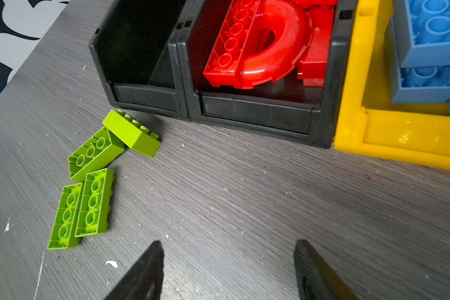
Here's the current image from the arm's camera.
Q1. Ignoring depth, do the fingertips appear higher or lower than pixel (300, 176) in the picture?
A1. lower

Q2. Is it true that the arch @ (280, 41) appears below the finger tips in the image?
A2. no

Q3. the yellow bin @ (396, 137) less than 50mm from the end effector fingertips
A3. no

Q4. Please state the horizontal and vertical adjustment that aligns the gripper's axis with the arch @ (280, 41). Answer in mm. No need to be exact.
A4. right: 43mm and up: 73mm

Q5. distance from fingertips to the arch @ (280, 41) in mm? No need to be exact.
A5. roughly 147mm

